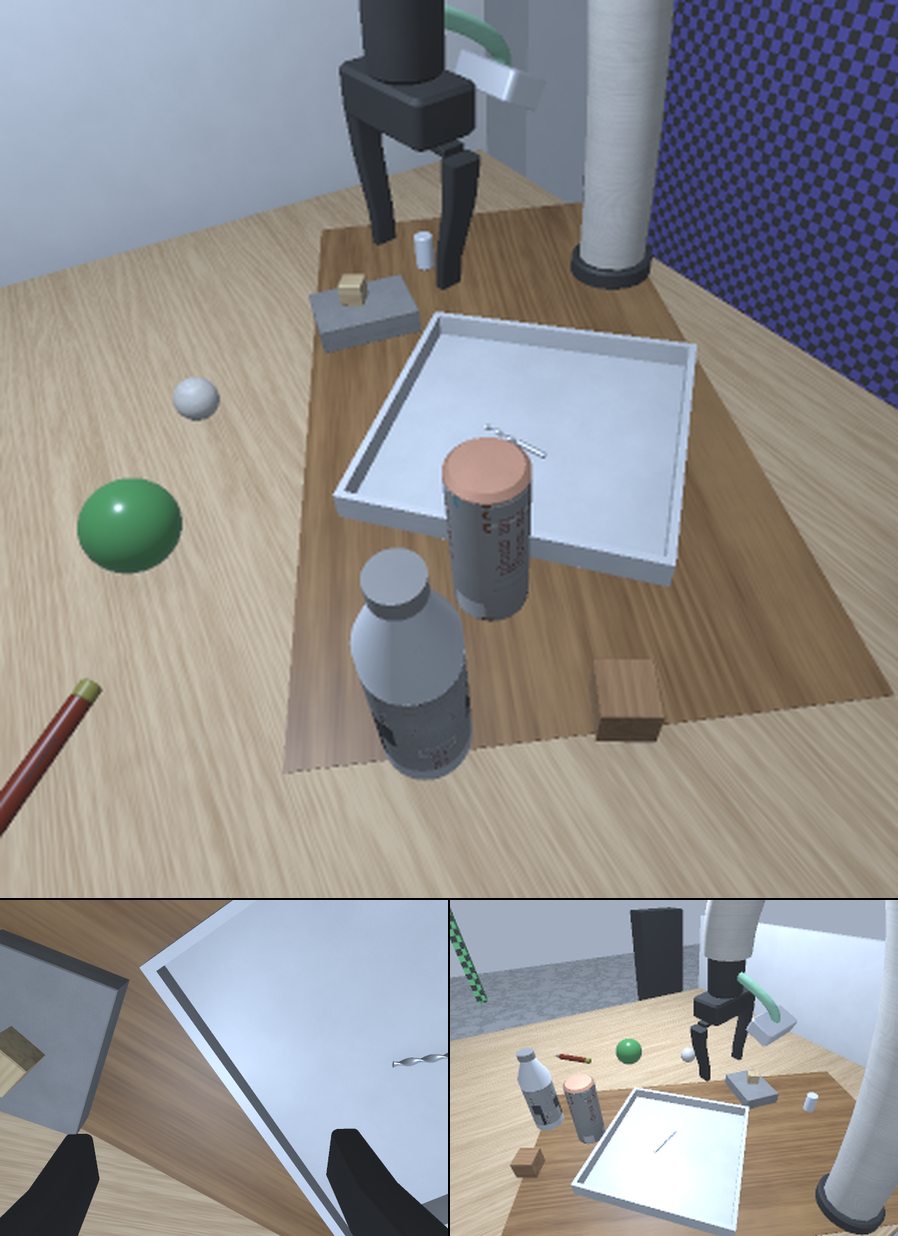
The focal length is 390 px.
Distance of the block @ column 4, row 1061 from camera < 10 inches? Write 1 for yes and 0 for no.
1

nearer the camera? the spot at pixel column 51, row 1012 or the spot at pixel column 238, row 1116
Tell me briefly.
The spot at pixel column 51, row 1012, it seems.

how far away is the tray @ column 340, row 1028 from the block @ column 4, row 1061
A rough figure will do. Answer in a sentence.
The distance is about 7 inches.

